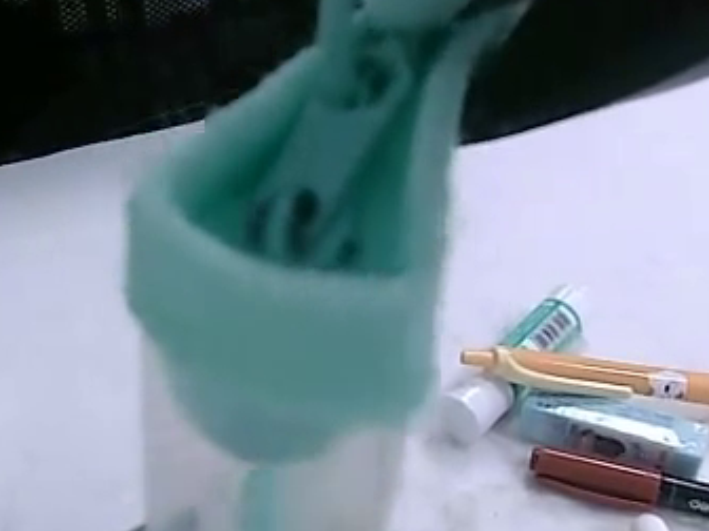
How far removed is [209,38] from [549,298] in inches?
13.62

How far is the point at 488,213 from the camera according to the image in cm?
43.8

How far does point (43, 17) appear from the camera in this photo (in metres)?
0.58

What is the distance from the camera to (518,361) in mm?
340

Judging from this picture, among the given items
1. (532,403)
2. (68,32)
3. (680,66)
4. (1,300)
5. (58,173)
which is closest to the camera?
(680,66)

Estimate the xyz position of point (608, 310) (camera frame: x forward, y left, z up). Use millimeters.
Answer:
(385, -100, -18)

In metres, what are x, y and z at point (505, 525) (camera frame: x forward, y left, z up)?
(0.304, -0.048, -0.083)

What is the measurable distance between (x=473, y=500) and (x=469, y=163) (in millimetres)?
205

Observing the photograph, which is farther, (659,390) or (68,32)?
(68,32)

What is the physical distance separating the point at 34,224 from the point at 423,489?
22.8cm

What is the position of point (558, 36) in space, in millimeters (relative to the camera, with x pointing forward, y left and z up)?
(108, -22, 25)

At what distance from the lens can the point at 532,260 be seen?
0.41 m

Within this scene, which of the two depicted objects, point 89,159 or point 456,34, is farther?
point 89,159

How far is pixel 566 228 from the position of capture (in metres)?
0.43

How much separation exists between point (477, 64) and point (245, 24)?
53.7cm

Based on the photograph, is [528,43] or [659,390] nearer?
[528,43]

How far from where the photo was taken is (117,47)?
23.93 inches

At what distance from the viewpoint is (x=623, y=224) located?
0.43 meters

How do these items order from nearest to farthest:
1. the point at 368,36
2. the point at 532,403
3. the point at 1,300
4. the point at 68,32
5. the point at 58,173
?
the point at 368,36 < the point at 532,403 < the point at 1,300 < the point at 58,173 < the point at 68,32

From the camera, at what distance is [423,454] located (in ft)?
1.07

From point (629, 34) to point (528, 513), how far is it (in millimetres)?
235

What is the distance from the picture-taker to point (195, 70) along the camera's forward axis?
2.111 ft

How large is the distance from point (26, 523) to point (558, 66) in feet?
0.84
